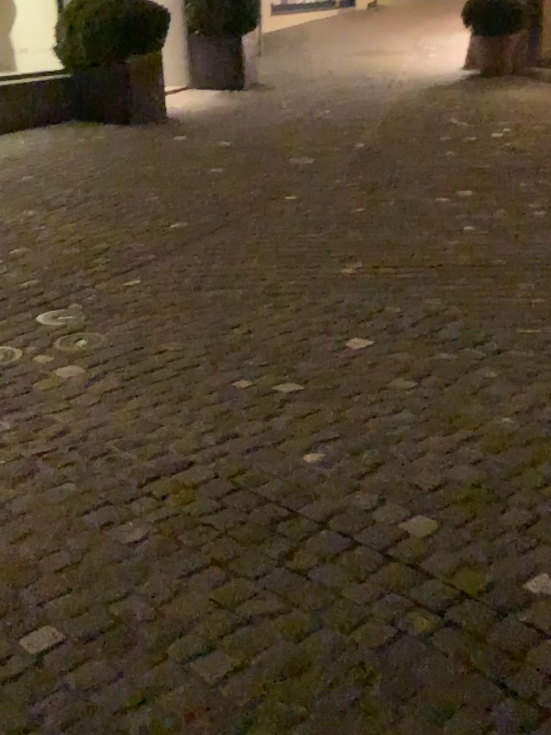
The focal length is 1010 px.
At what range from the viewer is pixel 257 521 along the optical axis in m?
2.66

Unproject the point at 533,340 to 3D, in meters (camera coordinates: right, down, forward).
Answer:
(1.00, -0.10, 3.86)

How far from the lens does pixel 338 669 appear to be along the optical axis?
2.09 meters

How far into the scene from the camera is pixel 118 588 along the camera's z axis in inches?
94.5

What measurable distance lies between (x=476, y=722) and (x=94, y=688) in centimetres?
76

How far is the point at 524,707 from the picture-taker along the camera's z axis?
1.96 meters

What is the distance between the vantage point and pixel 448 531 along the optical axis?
2575 millimetres

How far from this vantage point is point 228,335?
4025mm

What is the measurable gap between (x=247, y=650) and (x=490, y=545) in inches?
27.8

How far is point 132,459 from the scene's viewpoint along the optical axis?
303 centimetres

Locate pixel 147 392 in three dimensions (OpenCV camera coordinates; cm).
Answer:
(-44, 9, 351)

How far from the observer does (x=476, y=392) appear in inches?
134

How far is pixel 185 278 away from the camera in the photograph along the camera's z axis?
4.79 metres

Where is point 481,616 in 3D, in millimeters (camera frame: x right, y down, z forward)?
(459, 558, 2235)
